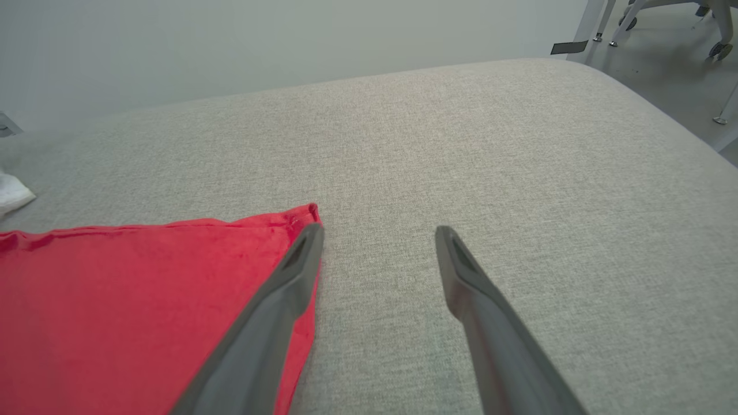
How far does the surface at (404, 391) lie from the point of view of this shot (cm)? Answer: 12.4cm from the camera.
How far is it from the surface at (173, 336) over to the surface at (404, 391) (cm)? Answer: About 11.9cm.
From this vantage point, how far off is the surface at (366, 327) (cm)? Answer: Roughly 14.2cm.
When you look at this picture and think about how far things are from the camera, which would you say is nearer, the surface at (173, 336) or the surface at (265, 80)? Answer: The surface at (173, 336) is closer to the camera.
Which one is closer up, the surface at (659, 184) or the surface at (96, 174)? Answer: The nearer one is the surface at (659, 184).
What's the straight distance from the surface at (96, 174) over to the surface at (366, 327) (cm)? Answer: 26.9cm or so.
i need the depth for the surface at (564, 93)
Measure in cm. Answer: The camera is 27.8cm from the surface at (564, 93).
